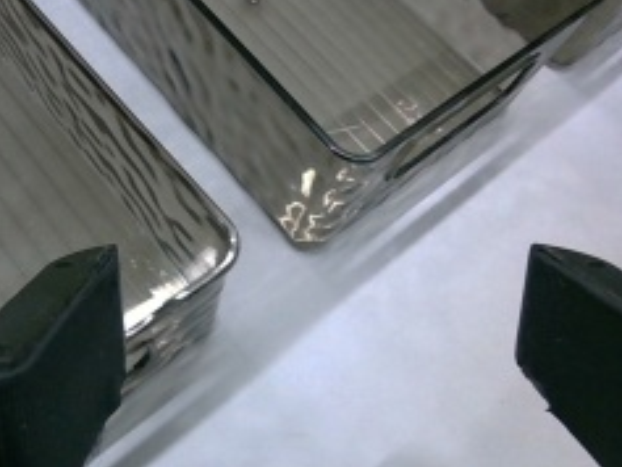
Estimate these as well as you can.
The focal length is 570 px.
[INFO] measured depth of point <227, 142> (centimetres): 24
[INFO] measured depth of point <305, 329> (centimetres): 23
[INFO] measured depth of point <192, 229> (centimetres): 18
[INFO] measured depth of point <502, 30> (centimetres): 29
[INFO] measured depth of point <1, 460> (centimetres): 6
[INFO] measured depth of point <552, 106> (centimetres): 32
